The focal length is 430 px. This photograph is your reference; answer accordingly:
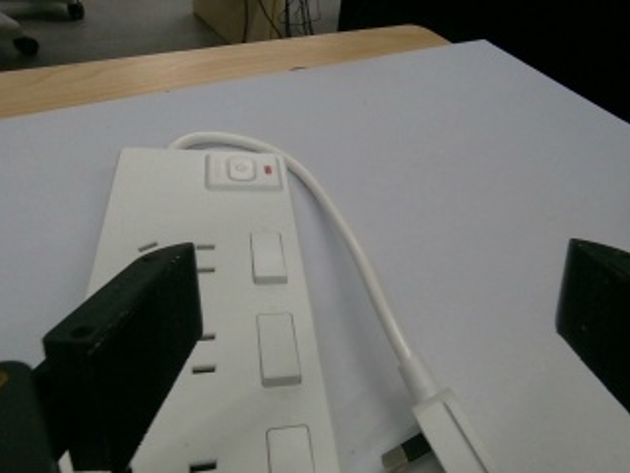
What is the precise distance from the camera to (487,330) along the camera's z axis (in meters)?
0.21

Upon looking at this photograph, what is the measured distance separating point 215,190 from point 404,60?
0.29m

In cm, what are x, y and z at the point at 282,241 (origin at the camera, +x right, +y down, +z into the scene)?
(-1.5, 0.2, 19.7)

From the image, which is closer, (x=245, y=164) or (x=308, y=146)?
(x=245, y=164)

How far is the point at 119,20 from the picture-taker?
177.1cm

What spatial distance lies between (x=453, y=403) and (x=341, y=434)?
0.05 meters

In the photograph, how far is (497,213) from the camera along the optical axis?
0.909 feet

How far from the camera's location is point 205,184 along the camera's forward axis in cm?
21.4

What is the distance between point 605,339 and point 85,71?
0.39 m

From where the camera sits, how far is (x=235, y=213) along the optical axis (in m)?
0.20

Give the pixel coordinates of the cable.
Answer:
(363,259)

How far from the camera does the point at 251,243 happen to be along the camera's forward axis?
0.19m

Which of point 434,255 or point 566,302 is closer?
point 566,302

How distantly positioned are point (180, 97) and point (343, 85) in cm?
13.5

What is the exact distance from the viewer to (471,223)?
10.46 inches

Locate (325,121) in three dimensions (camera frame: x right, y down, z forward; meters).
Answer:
(0.008, -0.086, 0.320)

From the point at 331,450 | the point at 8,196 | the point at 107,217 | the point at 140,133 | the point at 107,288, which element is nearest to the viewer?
the point at 107,288

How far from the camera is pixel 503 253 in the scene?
25.2 centimetres

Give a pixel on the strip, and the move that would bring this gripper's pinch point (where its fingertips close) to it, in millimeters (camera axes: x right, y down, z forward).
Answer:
(213, 296), offset (-55, 16, 58)
